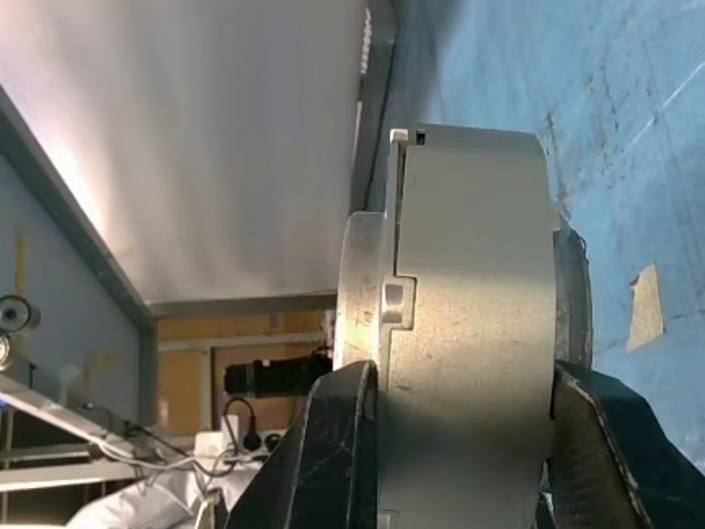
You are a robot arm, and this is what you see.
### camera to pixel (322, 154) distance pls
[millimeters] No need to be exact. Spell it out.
nine hundred four millimetres

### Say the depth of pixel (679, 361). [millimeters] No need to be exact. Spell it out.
one hundred ninety-five millimetres

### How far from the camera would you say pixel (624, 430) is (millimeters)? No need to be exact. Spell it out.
seventy-one millimetres

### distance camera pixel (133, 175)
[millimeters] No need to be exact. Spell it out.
nine hundred twenty-one millimetres

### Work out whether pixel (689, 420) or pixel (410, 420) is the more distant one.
pixel (689, 420)

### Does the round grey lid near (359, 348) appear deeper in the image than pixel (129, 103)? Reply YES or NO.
NO

